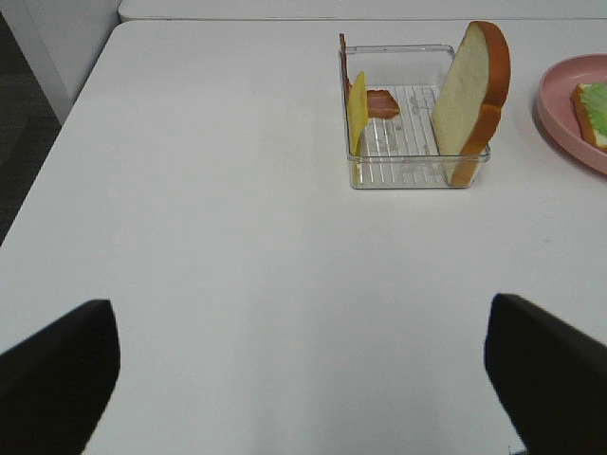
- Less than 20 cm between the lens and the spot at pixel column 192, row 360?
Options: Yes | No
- No
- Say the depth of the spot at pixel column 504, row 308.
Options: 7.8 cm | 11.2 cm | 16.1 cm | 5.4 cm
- 11.2 cm
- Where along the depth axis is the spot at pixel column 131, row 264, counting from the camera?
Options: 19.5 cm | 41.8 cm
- 41.8 cm
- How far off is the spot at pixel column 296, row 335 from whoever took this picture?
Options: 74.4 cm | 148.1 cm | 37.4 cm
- 37.4 cm
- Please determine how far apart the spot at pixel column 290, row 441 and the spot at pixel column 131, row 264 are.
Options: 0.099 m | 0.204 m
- 0.204 m
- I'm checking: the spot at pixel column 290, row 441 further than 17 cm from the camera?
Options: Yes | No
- Yes
